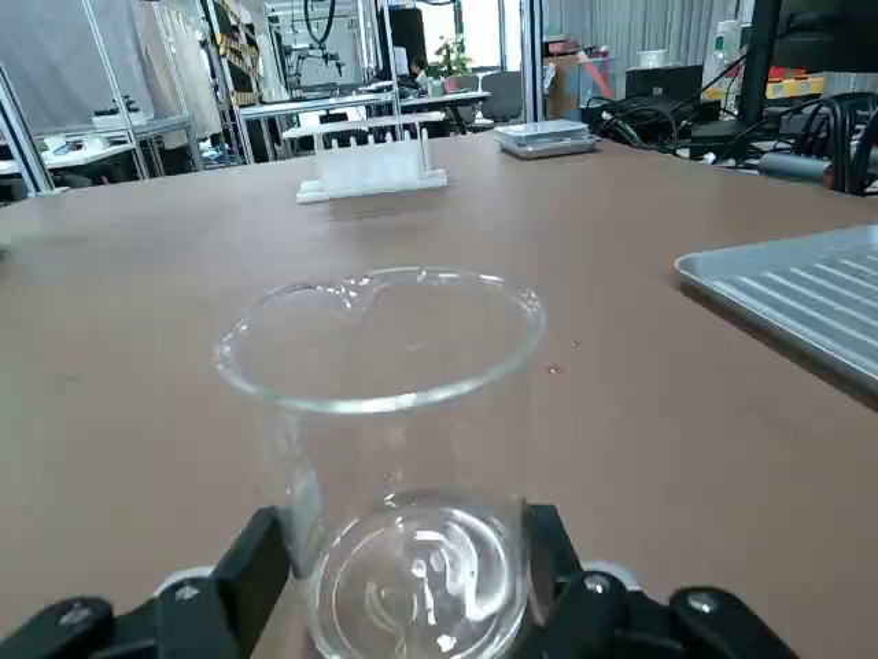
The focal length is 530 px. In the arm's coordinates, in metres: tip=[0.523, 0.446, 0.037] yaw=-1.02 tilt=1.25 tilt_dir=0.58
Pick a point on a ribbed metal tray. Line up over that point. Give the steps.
Ribbed metal tray: at (810, 288)
Where the gripper would land: (411, 518)
Offset right in the picture ≈ 0.244 m
Offset up in the picture ≈ 0.198 m
Picture right, in the arm's axes = (cos(yaw), sin(yaw)) = (cos(-1.02), sin(-1.02)) = (0.523, -0.852)
Picture up, in the arm's axes = (-sin(yaw), cos(yaw)) = (0.852, 0.523)
Move = offset right · picture right + offset up · picture up = 0.244 · (0.523, -0.852) + 0.198 · (0.852, 0.523) = (0.296, -0.104) m
Target = tip + move = (0.523, 0.446) + (0.296, -0.104) = (0.819, 0.342) m
Distance to move = √(0.296² + (-0.104)²) = 0.314 m
Lined up before moving (within 0.02 m)? 0.314 ≥ 0.02, so no
